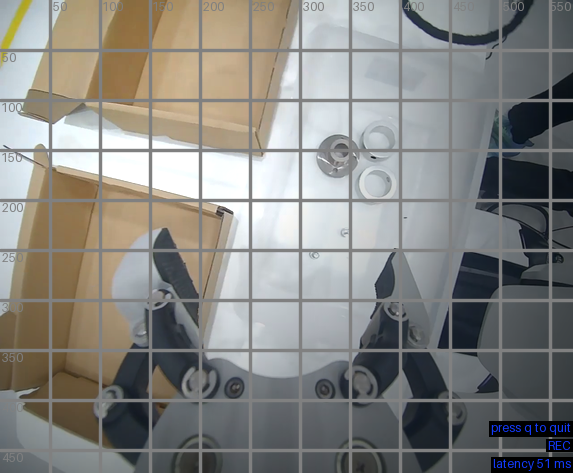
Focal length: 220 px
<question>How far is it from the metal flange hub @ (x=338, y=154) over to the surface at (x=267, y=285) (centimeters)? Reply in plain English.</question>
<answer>The distance separating the metal flange hub @ (x=338, y=154) and the surface at (x=267, y=285) is roughly 19.8 cm.</answer>
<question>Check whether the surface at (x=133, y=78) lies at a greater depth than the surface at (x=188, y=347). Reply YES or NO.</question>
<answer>YES</answer>
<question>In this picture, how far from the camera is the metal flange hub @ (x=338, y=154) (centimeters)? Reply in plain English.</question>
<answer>The estimated depth of the metal flange hub @ (x=338, y=154) from the camera is 27.9 cm.</answer>
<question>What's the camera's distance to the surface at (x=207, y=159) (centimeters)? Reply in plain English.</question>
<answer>Looking through the camera, the surface at (x=207, y=159) is about 29.6 cm away.</answer>
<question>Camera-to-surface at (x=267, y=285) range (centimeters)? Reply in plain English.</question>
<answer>The surface at (x=267, y=285) has a depth from the camera of 29.5 cm.</answer>
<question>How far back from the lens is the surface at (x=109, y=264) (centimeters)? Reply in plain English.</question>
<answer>The estimated depth of the surface at (x=109, y=264) from the camera is 29.8 cm.</answer>
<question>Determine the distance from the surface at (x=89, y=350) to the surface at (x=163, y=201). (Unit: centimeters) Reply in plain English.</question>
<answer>Straight-line distance, the surface at (x=89, y=350) to the surface at (x=163, y=201): 25.0 cm.</answer>
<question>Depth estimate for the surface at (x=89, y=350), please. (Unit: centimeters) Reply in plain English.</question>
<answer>From where the picture was taken, the surface at (x=89, y=350) is about 30.0 cm away.</answer>
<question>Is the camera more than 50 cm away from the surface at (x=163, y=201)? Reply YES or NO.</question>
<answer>NO</answer>
